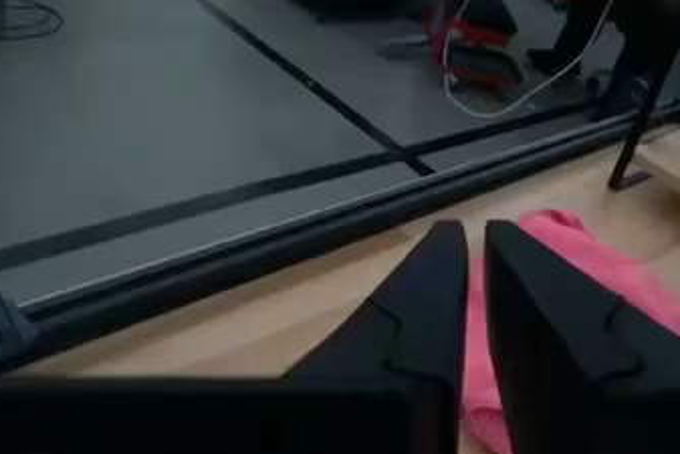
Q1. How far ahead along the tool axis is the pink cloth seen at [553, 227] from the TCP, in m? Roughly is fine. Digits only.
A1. 0.34

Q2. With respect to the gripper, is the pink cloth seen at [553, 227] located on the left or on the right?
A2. right

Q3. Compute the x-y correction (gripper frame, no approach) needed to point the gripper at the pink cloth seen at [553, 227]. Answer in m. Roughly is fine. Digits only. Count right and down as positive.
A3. [0.08, 0.17]

